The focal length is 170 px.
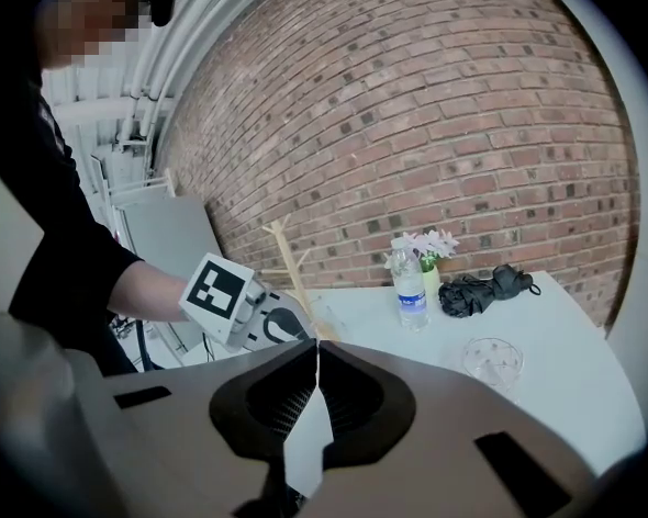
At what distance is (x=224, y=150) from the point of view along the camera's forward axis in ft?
2.539

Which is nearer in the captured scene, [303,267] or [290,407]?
[290,407]

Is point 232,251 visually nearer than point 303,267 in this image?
No

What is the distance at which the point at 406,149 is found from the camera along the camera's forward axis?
428 millimetres

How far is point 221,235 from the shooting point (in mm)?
1069

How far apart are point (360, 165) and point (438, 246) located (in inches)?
14.06

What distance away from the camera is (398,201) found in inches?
19.79

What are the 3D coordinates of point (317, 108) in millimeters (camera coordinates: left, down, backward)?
(18, -560, -488)

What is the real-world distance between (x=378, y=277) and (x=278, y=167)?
2.066 feet

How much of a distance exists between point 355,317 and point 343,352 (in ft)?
1.433

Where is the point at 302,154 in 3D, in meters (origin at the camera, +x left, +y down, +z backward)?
(0.083, -0.416, -0.588)

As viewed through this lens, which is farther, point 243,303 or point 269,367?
point 243,303

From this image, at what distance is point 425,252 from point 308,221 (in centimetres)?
46.7

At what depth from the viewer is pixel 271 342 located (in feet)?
0.645

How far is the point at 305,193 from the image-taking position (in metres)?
0.647

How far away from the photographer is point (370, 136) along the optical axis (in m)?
0.459

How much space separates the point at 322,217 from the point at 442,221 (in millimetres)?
430

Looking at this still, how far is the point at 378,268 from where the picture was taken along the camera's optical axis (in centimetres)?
62.1

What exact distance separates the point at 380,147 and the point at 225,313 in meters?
0.590

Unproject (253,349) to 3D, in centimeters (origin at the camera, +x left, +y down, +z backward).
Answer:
(8.9, 11.5, -18.4)

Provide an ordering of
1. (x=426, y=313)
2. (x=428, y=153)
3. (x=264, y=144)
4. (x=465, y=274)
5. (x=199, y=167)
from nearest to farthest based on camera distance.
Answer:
(x=426, y=313)
(x=428, y=153)
(x=465, y=274)
(x=264, y=144)
(x=199, y=167)

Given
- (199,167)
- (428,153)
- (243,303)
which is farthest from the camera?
(199,167)

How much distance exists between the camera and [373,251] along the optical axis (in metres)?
0.605
